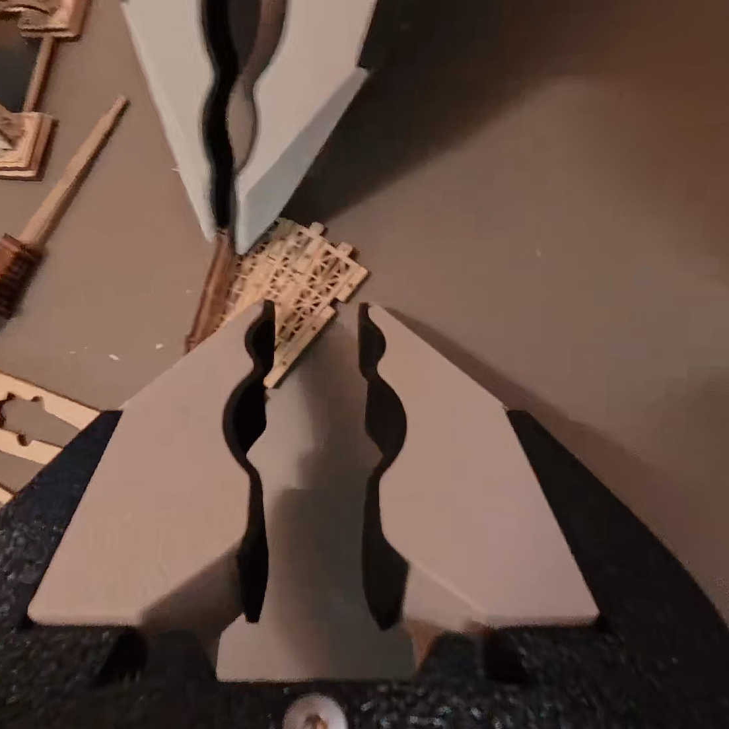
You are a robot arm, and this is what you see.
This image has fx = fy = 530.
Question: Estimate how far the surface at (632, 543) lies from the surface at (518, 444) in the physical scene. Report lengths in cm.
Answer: 2.2

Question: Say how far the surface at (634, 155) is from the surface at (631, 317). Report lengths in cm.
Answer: 4.6

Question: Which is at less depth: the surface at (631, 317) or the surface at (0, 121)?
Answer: surface at (631, 317)

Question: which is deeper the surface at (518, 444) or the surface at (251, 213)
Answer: surface at (251, 213)

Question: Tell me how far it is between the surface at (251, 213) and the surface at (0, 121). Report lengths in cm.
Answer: 11.4

